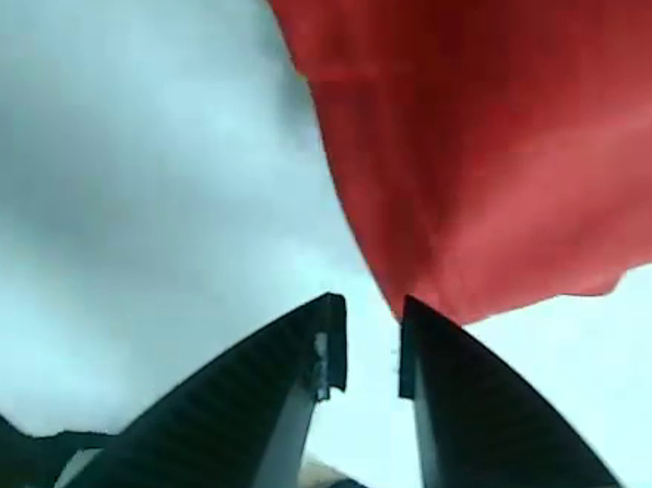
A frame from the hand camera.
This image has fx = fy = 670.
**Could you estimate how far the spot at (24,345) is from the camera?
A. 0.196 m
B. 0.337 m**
A.

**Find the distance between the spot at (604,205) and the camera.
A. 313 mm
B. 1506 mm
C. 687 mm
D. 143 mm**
D.

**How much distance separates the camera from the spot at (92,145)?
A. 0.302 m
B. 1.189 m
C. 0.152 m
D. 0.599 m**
C.

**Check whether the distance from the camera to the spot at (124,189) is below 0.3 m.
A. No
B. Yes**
B.

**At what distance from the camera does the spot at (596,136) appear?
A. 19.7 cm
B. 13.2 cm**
B.

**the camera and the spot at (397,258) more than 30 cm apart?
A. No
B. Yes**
A.

